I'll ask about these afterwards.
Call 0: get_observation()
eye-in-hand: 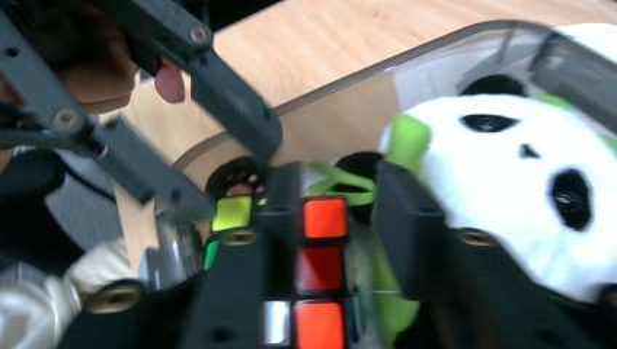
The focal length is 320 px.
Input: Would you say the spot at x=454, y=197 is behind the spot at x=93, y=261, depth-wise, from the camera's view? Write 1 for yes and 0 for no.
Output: 0
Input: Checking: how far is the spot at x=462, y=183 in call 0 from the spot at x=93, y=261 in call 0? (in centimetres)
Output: ~39.5 centimetres
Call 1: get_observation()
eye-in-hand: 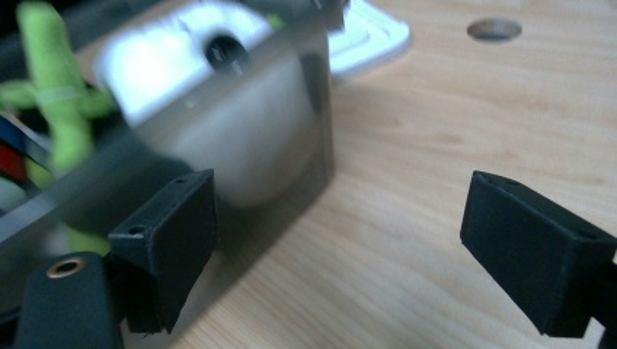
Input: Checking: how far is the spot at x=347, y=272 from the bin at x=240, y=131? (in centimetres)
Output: Roughly 10.3 centimetres.
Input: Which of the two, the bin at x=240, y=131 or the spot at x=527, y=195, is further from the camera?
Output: I think the bin at x=240, y=131.
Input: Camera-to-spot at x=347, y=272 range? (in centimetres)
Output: The spot at x=347, y=272 sits about 18.8 centimetres away.
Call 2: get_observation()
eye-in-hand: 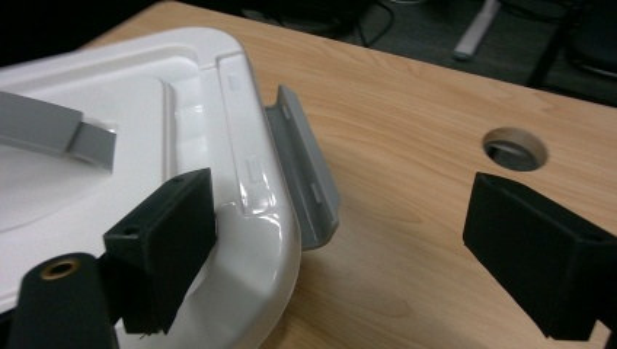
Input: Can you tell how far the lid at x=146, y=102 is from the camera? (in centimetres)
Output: Somewhere near 14.3 centimetres.
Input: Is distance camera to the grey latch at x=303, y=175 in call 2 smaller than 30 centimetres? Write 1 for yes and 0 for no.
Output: 1
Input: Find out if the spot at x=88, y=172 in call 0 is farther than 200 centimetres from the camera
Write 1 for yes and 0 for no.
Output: 0
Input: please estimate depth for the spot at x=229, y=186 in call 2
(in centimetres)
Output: I'd estimate 11.3 centimetres.
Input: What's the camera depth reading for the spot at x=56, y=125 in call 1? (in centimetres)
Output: The camera is 14.4 centimetres from the spot at x=56, y=125 in call 1.
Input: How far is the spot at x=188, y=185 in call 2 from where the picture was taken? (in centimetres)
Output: I'd say 7.8 centimetres.
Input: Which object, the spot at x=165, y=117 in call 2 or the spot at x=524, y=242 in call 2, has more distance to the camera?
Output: The spot at x=165, y=117 in call 2 lies farther out.
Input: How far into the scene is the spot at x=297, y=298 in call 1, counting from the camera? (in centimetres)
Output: The spot at x=297, y=298 in call 1 sits about 18.4 centimetres away.
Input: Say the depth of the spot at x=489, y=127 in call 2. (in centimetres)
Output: The spot at x=489, y=127 in call 2 sits about 28.0 centimetres away.
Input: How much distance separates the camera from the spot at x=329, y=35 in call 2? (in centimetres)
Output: I'd say 154.8 centimetres.
